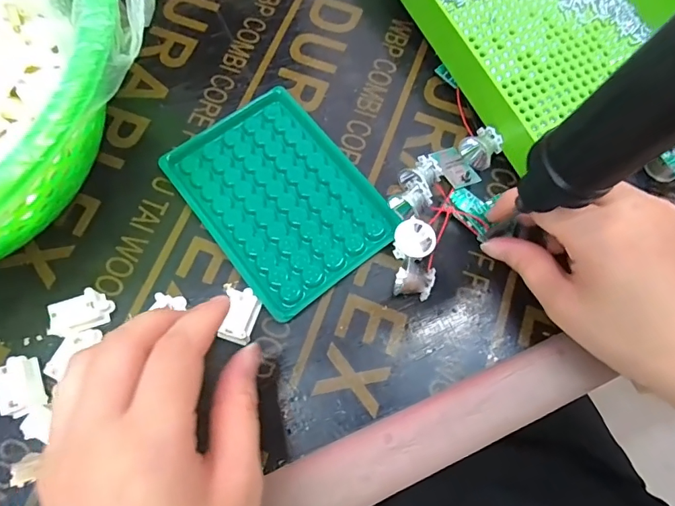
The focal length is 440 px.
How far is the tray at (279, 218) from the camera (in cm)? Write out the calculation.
Opposite edges: (222, 118), (344, 278)
Actual span ≈ 12.2 cm
Span in pixels = sqrt((344 - 222)^2 + (278 - 118)^2) = 201 px
Depth = focal length * actual span / span in pixels = 440 * 12.2 / 201 = 26.7 cm
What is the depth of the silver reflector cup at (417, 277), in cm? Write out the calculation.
Opposite edges: (395, 275), (434, 283)
Actual span ≈ 2.3 cm
Span in pixels = sqrt((434 - 395)^2 + (283 - 275)^2) = 40 px
Depth = focal length * actual span / span in pixels = 440 * 2.3 / 40 = 25.3 cm
